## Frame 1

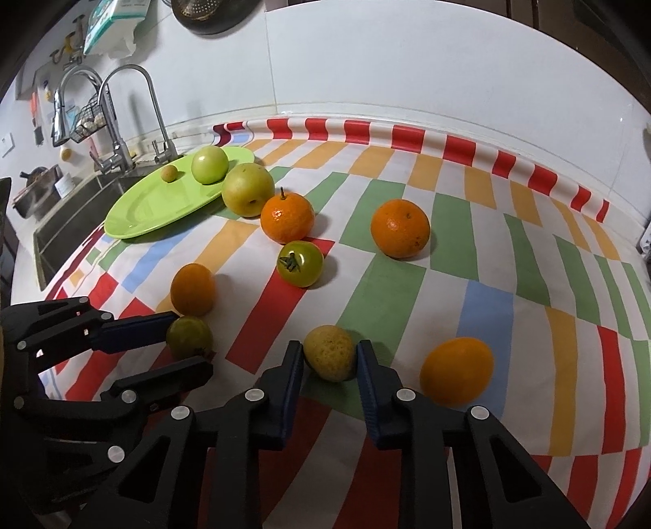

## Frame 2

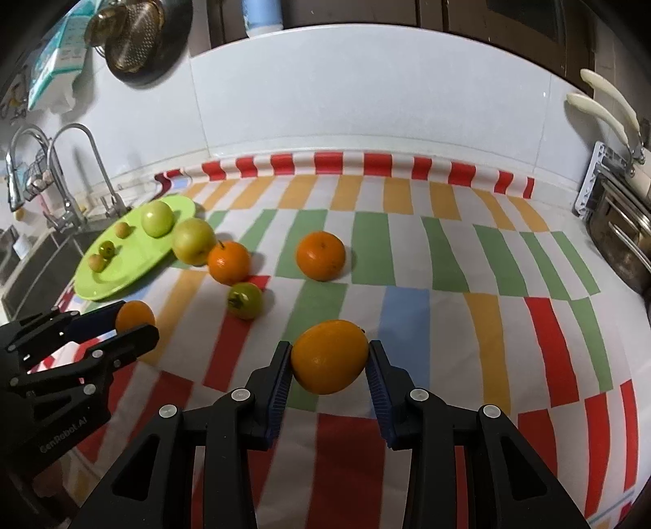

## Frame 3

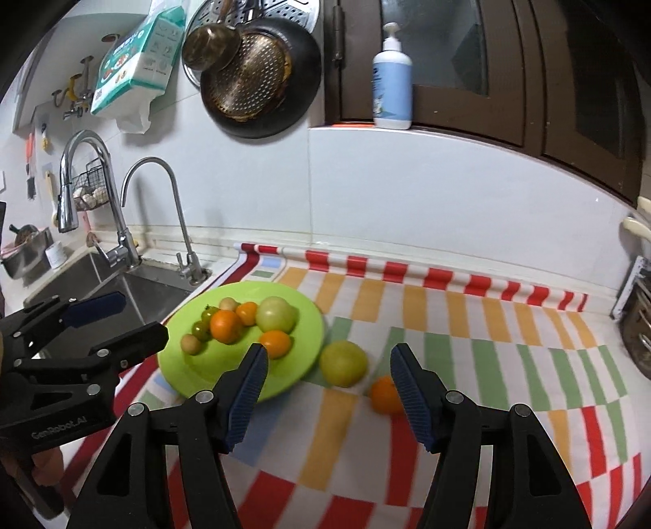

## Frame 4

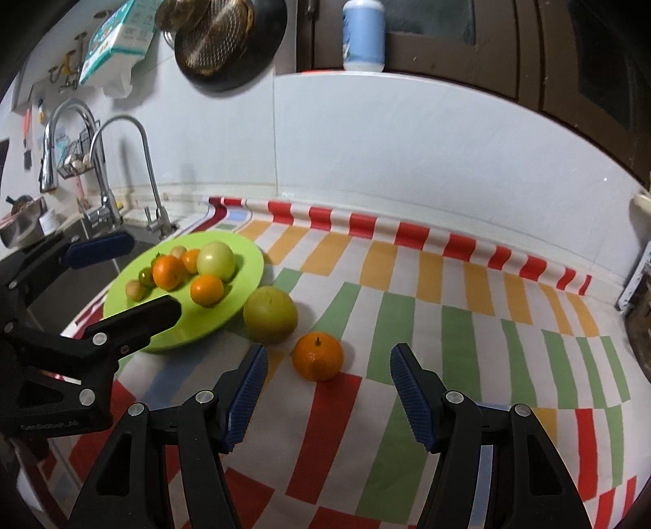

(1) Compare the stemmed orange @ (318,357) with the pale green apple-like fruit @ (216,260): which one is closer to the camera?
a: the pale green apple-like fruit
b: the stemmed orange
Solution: b
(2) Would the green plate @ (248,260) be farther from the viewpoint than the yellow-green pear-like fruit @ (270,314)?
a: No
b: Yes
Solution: b
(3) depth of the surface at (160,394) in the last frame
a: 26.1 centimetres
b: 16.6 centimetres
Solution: b
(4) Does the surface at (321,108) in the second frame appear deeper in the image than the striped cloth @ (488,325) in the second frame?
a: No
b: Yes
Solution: b
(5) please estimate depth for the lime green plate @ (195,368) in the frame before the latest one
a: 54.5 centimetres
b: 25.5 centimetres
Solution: b
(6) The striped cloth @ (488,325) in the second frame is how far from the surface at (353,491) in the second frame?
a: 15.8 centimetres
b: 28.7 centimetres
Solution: a
